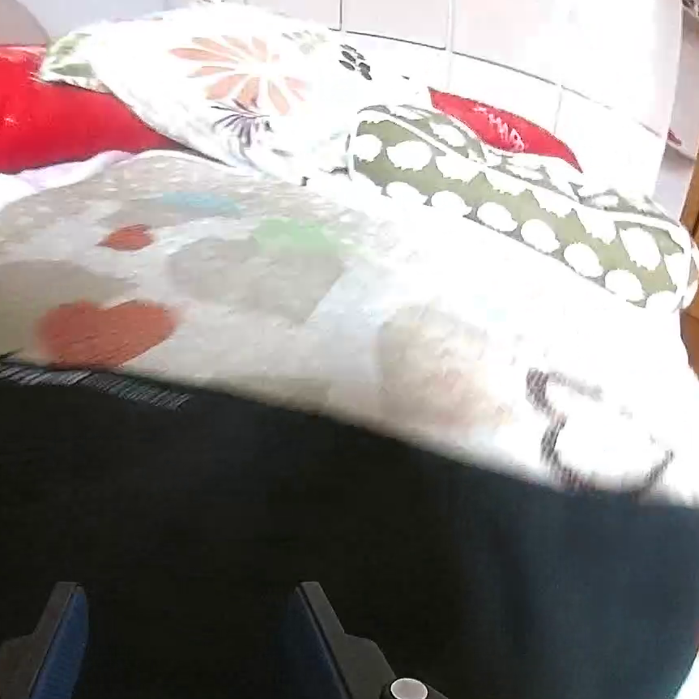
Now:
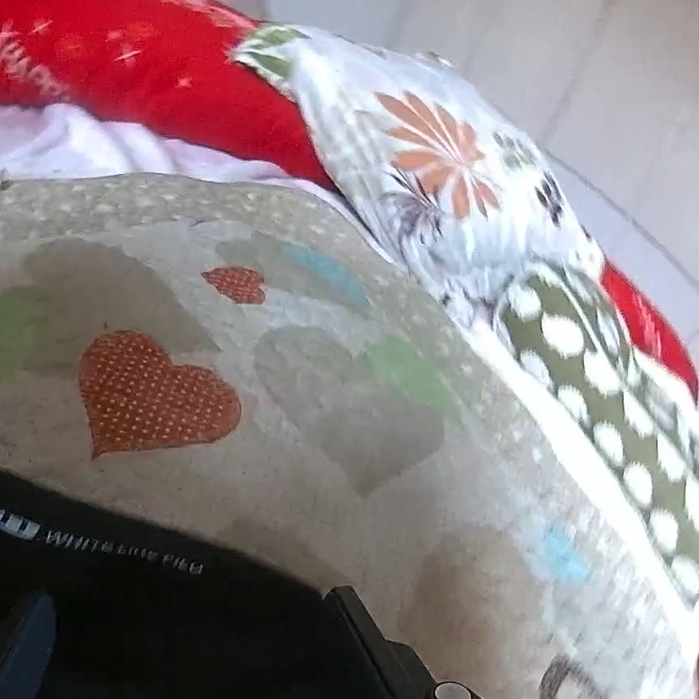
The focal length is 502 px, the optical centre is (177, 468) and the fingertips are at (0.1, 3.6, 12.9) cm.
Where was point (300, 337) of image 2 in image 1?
[196, 249]
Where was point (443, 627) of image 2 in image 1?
[415, 385]
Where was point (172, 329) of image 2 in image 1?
[94, 288]
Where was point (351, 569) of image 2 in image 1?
[314, 374]
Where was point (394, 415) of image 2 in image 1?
[296, 268]
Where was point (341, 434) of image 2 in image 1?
[261, 295]
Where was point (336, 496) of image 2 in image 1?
[277, 335]
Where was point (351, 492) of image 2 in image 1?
[288, 327]
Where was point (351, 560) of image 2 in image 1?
[312, 368]
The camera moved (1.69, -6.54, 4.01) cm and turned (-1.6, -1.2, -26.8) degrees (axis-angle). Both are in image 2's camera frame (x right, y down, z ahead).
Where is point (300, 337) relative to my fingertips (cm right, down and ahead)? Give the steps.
Same point in image 1: (196, 249)
Lens distortion: too large to triangulate
Estimated depth: about 31.6 cm
Right of the camera: about 8.1 cm
Down from the camera: about -8.7 cm
Offset = (right, down, depth) - fingertips = (8.1, -8.7, 31.6) - (0.1, 3.6, 12.9) = (8.0, -12.3, 18.7) cm
Between the fingers? no
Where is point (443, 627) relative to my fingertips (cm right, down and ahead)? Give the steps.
Same point in image 1: (415, 385)
Lens distortion: too large to triangulate
Estimated depth: about 21.0 cm
Right of the camera: about 12.9 cm
Down from the camera: about 7.7 cm
Offset = (right, down, depth) - fingertips = (12.9, 7.7, 21.0) - (0.1, 3.6, 12.9) = (12.8, 4.1, 8.1) cm
Between the fingers? no
